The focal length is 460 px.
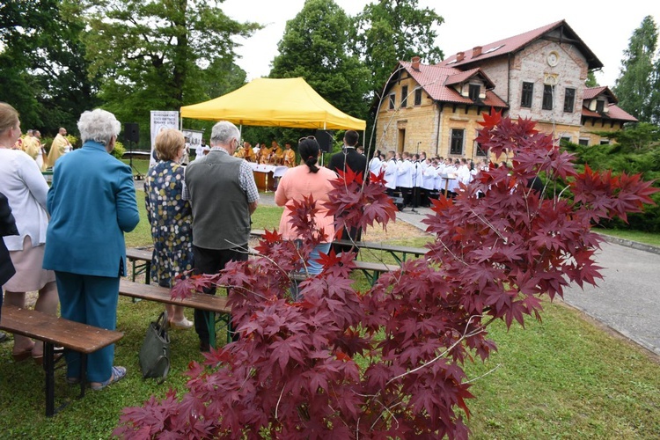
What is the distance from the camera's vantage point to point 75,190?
3.05 metres

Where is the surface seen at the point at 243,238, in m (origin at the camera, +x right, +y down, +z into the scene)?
(-0.74, 0.16, 3.91)

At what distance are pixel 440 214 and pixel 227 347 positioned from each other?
1.20 m

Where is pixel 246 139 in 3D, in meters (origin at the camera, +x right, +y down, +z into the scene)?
(-7.26, -7.03, 39.97)

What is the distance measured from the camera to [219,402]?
183cm

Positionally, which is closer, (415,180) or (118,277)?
(118,277)

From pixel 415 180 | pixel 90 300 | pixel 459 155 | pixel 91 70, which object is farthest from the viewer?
pixel 459 155

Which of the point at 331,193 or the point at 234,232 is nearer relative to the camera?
the point at 331,193

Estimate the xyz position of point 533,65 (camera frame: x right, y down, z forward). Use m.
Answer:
(14.82, -11.24, 33.31)

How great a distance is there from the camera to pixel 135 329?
4.56m

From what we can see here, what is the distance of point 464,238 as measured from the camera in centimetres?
213

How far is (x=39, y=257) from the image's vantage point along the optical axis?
11.3ft

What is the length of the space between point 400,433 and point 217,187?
244 cm

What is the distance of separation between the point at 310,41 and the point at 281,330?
41.0 m

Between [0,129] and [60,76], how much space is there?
50312 mm

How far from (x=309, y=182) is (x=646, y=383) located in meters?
3.52

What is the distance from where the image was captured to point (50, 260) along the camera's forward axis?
3.11 m

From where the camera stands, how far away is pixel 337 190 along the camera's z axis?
205cm

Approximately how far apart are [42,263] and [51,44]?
3163cm

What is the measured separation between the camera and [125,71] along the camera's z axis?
24641 mm

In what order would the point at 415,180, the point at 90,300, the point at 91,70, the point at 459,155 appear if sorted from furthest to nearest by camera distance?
the point at 459,155 > the point at 91,70 > the point at 415,180 > the point at 90,300

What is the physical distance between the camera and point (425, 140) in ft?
109
